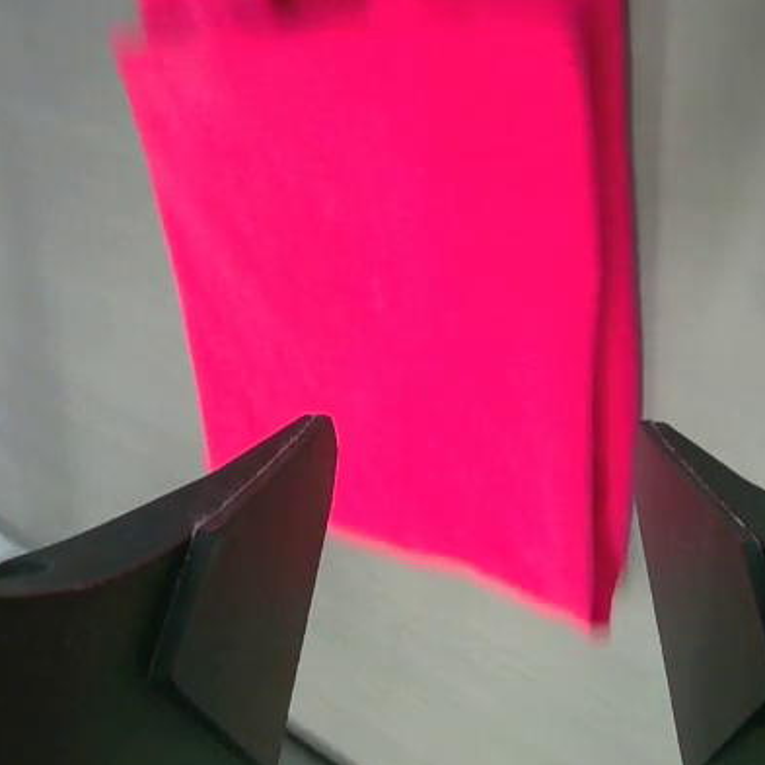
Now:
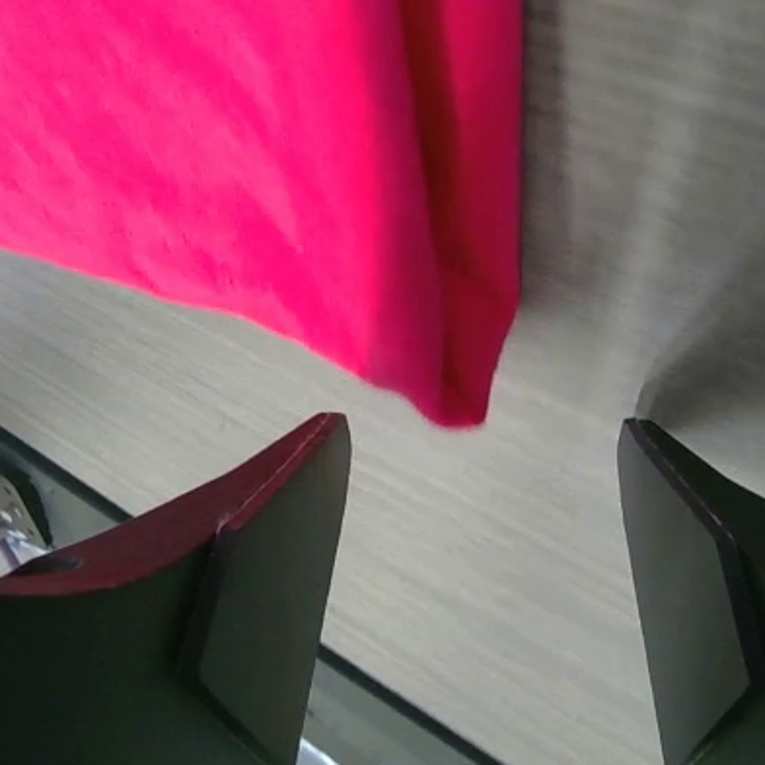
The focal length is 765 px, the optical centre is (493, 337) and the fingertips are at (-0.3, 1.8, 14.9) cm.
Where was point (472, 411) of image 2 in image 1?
[603, 621]
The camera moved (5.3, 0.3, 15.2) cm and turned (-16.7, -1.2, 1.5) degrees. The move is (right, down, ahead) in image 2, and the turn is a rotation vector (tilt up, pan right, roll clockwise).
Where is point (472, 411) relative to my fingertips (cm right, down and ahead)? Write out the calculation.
Same point in image 1: (603, 621)
Lens distortion: small
With the camera's turn undone = (603, 621) rotated by (16.7, 1.2, -1.5) degrees = (617, 384)
Shift in x = 617 - 472 = 145 px
Pixels from centre = 617 - 493 = 124 px
Depth = (focal length * move right - pixels from centre * move ahead) / shift = (765 * 5.3 - 124 * 15.2) / 145 = (4054.5 - 1884.8) / 145 = 2169.7 / 145 = 15.0 cm
Right of the camera = (x - centre x) * depth / focal length = (472 - 493) * 15.0 / 765 = -0.4 cm
Down from the camera = (y - centre y) * depth / focal length = (411 - 337) * 15.0 / 765 = 1.5 cm
Offset = (right, down, depth) - fingertips = (-0.4, 1.5, 15.0) - (-0.3, 1.8, 14.9) = (-0.1, -0.3, 0.1) cm
Between the fingers? yes
